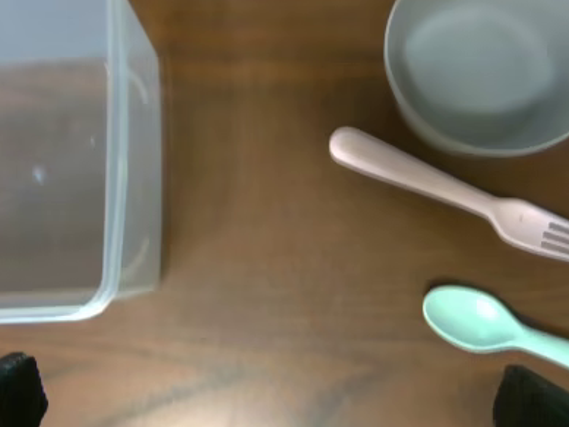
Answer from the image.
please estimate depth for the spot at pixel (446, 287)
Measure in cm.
That's 28 centimetres.
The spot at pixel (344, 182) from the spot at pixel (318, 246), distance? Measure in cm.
4 centimetres or so.
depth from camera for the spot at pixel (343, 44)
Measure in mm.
Close to 312 millimetres.
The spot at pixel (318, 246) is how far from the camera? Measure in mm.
294 millimetres or so.
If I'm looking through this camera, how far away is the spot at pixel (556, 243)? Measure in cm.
28 centimetres, roughly.
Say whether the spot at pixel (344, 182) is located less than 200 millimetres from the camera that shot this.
No.
